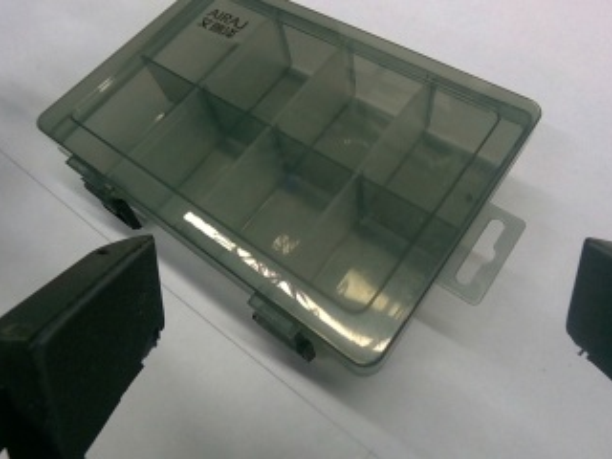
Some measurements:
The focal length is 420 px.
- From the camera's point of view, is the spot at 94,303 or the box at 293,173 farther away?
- Of the box at 293,173 and the spot at 94,303, the more distant from the viewpoint is the box at 293,173.
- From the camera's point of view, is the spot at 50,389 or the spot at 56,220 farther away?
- Of the spot at 56,220 and the spot at 50,389, the more distant from the viewpoint is the spot at 56,220.
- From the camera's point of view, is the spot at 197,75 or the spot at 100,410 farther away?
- Of the spot at 100,410 and the spot at 197,75, the more distant from the viewpoint is the spot at 197,75.
